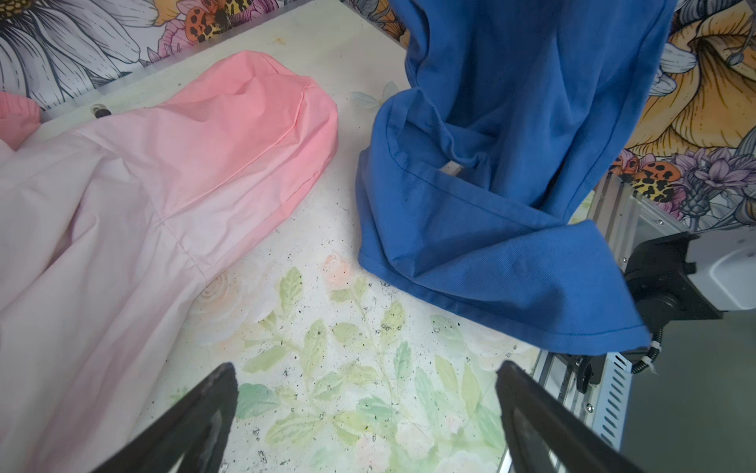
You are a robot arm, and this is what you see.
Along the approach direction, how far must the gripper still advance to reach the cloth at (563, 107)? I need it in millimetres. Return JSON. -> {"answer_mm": 185}
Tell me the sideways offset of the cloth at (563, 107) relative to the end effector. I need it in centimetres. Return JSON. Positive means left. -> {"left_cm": -17}
